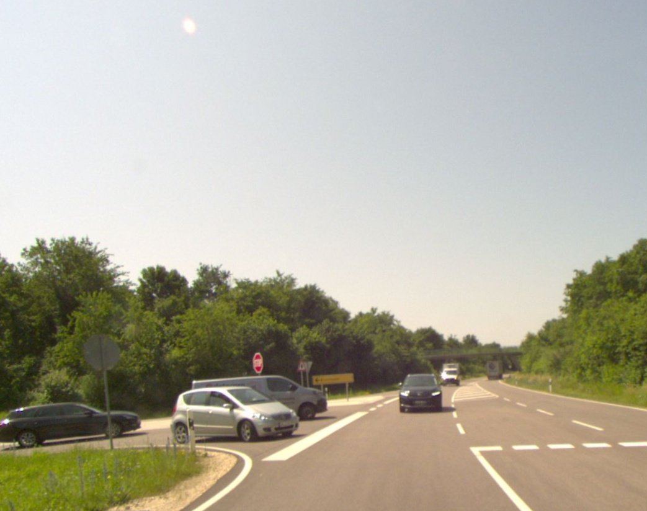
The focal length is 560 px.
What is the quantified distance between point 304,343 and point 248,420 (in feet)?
122

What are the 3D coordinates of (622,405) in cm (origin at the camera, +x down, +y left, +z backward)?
(632, -1299, -2217)

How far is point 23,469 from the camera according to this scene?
1495 centimetres

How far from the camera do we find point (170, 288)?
69.0 metres

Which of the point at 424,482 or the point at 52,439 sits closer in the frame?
the point at 424,482

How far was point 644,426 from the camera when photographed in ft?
47.1

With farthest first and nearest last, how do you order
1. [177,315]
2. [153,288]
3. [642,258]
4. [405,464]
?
[153,288] > [642,258] > [177,315] > [405,464]

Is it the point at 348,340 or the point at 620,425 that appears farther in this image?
the point at 348,340

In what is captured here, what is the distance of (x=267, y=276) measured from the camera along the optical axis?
74826mm

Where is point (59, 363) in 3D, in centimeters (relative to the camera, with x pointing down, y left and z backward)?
(848, 1956, -4543)

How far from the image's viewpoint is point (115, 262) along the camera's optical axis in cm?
6094

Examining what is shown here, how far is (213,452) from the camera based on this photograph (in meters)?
14.3

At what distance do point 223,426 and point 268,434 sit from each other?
1427 millimetres

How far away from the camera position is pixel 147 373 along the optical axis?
135 feet

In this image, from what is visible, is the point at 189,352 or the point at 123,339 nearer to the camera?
the point at 189,352

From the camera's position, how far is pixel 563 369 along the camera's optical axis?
5948cm

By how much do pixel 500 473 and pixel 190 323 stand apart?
38.5 meters

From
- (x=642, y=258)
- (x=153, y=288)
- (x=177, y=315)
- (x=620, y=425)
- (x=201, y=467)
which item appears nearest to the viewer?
(x=201, y=467)

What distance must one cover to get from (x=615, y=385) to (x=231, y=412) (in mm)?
27953

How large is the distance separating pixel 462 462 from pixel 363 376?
183ft

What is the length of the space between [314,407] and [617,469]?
48.6ft

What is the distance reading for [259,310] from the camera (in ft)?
201

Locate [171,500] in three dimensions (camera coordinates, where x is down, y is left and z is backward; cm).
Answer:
(375, 231, -853)
